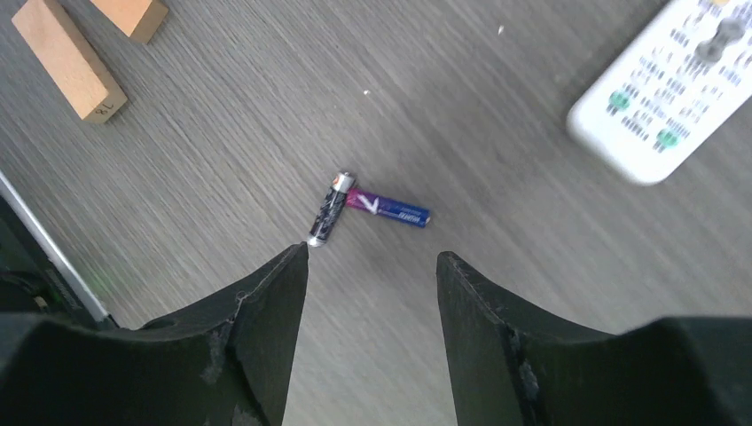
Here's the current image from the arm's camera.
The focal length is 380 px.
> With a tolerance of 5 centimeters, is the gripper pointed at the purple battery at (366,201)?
yes
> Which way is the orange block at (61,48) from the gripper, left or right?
left
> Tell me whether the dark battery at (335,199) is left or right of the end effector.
left
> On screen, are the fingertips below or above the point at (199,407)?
above
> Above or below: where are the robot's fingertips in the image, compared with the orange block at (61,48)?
below
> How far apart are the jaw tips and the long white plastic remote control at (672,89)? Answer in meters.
~0.143 meters
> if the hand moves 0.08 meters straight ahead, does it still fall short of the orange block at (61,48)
yes
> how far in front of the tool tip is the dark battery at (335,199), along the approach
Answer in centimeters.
~5.2 centimeters
